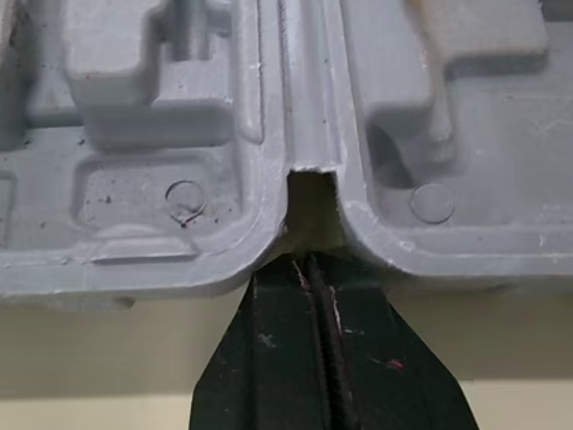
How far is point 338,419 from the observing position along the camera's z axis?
0.061 m

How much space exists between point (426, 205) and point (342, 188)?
22 millimetres

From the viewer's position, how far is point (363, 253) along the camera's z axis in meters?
0.082

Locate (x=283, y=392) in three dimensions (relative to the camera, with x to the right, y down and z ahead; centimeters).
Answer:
(0.0, 2.0, 6.0)

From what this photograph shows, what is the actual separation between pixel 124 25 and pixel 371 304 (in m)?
0.069

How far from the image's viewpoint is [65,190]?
10.0cm

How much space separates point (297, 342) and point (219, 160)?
1.85 inches

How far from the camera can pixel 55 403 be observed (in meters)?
0.102

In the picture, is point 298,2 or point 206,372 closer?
point 206,372

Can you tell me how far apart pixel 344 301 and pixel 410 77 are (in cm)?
4.6

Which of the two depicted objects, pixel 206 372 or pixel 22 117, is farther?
pixel 22 117

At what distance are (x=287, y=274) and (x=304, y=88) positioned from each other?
0.111ft

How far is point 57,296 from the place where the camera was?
78 millimetres

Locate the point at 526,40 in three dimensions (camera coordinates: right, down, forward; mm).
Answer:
(47, -35, 110)

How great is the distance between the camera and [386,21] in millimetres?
103

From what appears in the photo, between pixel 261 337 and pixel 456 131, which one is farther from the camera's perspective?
pixel 456 131

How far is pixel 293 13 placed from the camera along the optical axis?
0.103 metres

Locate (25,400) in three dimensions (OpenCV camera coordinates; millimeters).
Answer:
(-51, 36, 102)

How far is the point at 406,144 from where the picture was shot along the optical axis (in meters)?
0.101

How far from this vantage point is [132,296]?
80 mm

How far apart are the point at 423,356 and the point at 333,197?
0.031 metres
